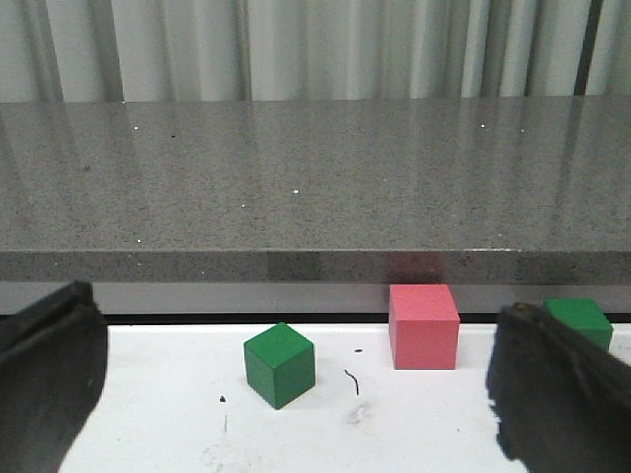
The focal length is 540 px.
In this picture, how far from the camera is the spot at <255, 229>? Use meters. about 0.605 meters
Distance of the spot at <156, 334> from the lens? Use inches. about 23.5 inches
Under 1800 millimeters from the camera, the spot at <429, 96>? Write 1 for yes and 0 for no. 1
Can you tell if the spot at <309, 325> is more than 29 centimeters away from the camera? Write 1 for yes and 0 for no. 1
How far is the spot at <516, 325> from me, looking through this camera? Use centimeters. about 8.9 centimeters
